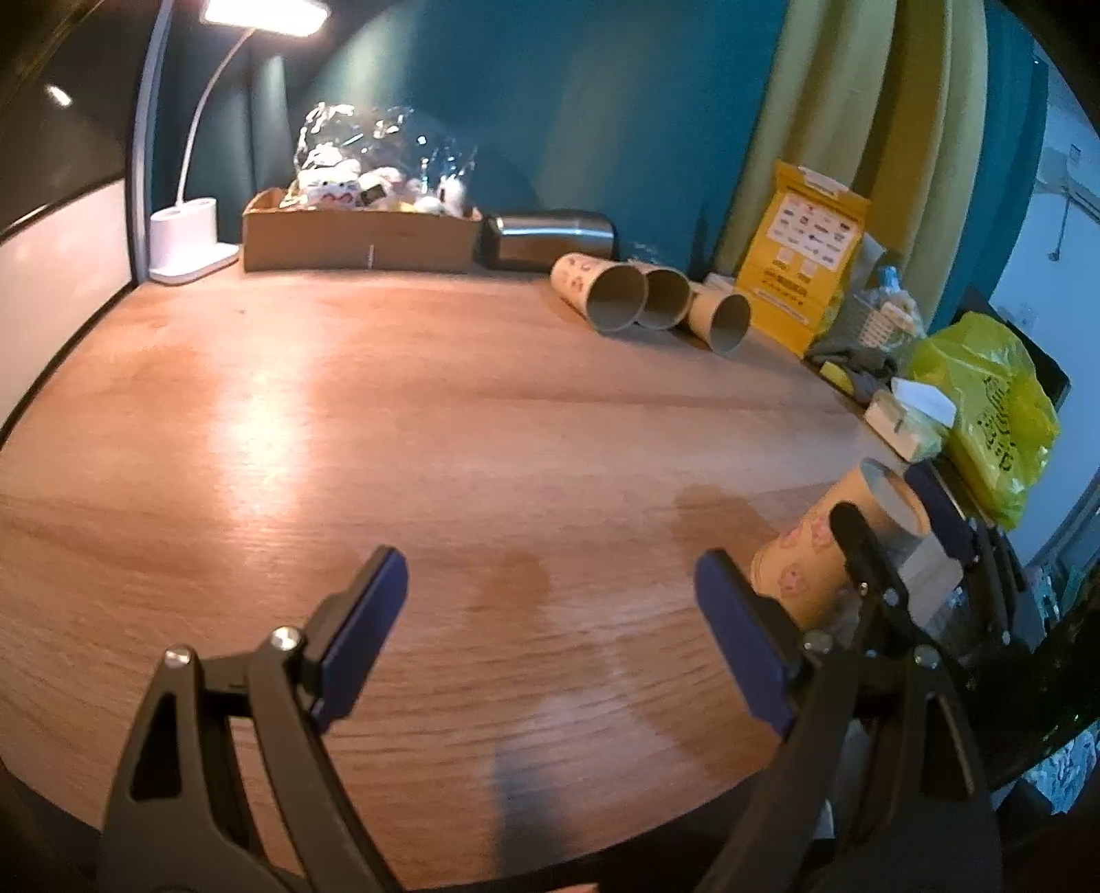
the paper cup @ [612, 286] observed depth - 40.9 cm
